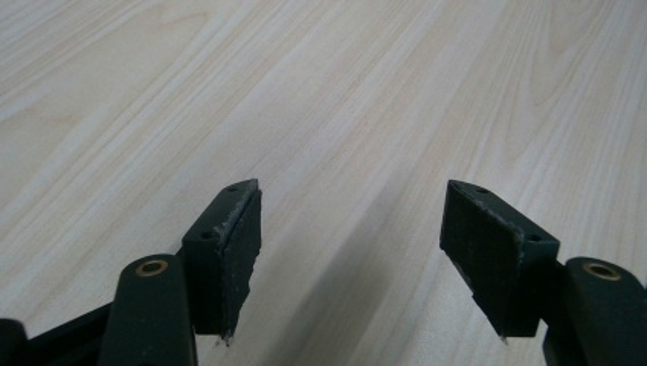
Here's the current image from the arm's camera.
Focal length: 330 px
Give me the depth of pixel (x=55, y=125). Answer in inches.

Approximately 5.5 inches

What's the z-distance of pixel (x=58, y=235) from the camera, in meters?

Approximately 0.124 meters

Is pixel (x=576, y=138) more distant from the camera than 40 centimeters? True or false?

False

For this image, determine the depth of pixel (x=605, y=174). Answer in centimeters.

Approximately 15.7 centimeters

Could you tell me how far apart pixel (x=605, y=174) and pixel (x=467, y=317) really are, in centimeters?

Approximately 10.2 centimeters

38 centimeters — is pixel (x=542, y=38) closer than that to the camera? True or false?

True

